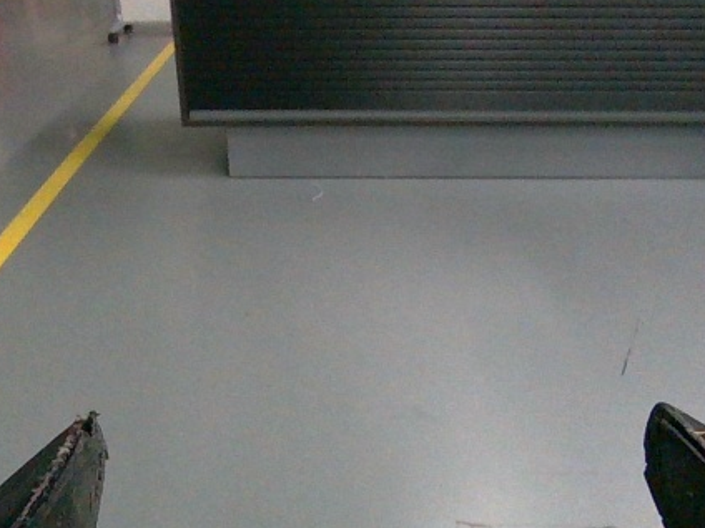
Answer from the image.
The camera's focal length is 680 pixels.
From where the picture was taken, the spot at <72, 163> is about 171 cm away.
In this image, the depth of the spot at <343, 58> is roughly 146 cm.
Seen from the camera, the spot at <512, 113> lies at a depth of 154 cm.
The vector from the spot at <193, 105> to the spot at <512, 113> has a length of 72 cm.
The camera is separated from the spot at <202, 88> by 148 cm.
